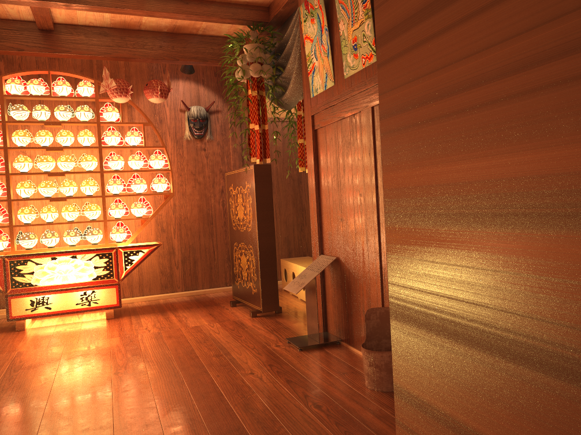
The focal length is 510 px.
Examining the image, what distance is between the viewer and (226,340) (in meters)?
3.57

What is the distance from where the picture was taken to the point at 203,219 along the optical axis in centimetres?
565

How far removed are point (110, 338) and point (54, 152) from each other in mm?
1853

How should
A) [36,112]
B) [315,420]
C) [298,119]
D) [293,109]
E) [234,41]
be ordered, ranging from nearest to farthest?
[315,420] < [234,41] < [36,112] < [298,119] < [293,109]

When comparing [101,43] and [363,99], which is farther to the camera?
[101,43]

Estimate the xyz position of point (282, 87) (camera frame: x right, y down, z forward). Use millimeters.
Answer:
(-61, -1052, 4138)

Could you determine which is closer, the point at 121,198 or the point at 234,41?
the point at 234,41

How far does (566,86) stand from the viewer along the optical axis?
0.23 m

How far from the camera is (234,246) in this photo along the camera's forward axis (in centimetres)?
474

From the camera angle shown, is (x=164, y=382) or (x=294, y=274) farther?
(x=294, y=274)

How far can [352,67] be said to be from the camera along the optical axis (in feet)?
9.27

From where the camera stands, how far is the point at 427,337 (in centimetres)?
34

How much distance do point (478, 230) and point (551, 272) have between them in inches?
2.2

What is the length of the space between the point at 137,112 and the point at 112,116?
0.70 meters

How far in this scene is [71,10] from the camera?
383cm

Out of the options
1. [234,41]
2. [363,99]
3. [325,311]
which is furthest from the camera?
[234,41]

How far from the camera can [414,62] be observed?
1.11ft

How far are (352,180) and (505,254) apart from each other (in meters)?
2.74

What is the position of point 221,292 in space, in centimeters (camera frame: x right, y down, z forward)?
(-74, 81, 561)

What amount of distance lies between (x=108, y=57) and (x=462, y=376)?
483cm

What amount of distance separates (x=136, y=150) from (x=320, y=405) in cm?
389

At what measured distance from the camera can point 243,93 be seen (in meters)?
5.79

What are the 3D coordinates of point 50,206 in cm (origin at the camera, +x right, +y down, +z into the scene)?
(-208, -9, 461)
